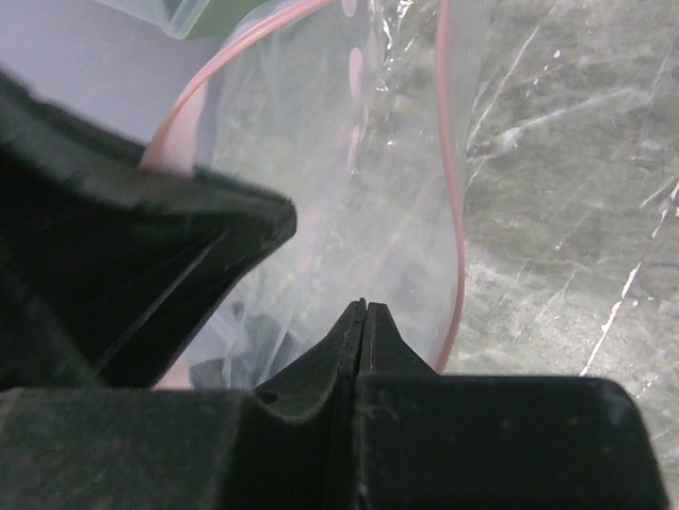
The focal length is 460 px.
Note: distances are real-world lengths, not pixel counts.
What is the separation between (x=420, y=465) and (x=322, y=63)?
1.527 feet

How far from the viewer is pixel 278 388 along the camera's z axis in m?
0.08

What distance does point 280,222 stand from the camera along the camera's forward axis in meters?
0.15

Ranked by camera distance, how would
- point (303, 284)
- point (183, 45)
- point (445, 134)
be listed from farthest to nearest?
1. point (183, 45)
2. point (303, 284)
3. point (445, 134)

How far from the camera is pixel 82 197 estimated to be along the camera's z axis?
85 mm

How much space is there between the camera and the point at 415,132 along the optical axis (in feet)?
1.25

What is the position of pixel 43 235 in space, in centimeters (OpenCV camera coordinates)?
(-5.3, -0.4, 8.8)

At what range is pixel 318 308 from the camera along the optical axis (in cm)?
48.8

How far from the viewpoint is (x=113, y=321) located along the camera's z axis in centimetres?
11.4

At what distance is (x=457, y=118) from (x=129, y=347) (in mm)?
296

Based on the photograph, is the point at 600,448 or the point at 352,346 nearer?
the point at 600,448

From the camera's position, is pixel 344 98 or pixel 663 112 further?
pixel 344 98

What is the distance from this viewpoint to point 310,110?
46.9 cm

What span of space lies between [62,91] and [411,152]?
0.39 meters

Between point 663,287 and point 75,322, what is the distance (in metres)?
0.29

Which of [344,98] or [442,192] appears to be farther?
[344,98]

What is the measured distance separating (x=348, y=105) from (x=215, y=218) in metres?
0.33

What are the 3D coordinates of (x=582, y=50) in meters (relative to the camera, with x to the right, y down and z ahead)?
(0.154, -0.130, 0.277)

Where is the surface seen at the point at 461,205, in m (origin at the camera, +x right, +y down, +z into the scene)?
(0.095, -0.039, 0.353)

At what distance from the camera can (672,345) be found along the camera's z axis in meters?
0.25

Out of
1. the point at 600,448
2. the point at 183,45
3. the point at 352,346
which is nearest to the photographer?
the point at 600,448

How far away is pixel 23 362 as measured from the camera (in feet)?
0.26
